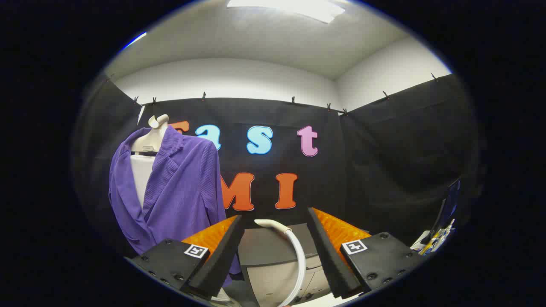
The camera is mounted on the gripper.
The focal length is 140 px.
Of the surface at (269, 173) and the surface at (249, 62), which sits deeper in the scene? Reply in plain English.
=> The surface at (249, 62).
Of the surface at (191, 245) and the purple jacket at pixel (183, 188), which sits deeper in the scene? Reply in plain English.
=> The purple jacket at pixel (183, 188).
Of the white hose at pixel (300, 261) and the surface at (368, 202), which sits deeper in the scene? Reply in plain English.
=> The surface at (368, 202).
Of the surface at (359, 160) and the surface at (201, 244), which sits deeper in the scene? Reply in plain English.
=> The surface at (359, 160).
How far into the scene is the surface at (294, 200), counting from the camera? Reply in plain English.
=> The depth is 39.0 inches.
